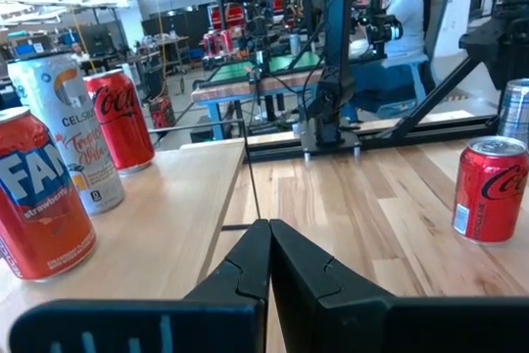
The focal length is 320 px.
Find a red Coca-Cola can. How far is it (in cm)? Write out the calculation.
Position in the image: (109, 84)
Edges: (105, 72), (139, 170)
Apparent size = √((139 - 105)² + (170 - 72)²) = 104 px
True size ≈ 12.3 cm
Depth = focal length × true size / apparent size = 320 × 12.3 / 104 = 37.8 cm
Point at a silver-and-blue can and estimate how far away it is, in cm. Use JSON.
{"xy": [523, 109], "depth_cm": 44.3}
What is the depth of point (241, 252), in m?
0.079
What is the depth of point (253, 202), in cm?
58.8
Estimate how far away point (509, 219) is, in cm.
37.3
